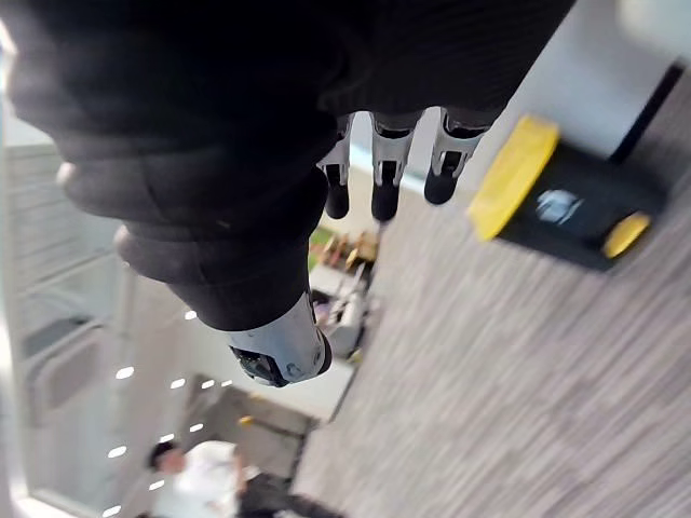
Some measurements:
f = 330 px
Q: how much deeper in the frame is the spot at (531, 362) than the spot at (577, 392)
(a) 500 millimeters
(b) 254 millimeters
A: b
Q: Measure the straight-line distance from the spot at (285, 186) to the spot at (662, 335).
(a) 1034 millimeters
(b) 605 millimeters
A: a
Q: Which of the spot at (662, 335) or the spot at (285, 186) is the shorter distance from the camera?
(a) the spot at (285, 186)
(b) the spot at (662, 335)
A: a
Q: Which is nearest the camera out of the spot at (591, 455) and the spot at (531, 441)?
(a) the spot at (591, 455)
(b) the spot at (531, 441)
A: a
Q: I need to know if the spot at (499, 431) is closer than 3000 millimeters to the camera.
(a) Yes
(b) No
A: a
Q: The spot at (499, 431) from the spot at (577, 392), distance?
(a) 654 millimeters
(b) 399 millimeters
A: b
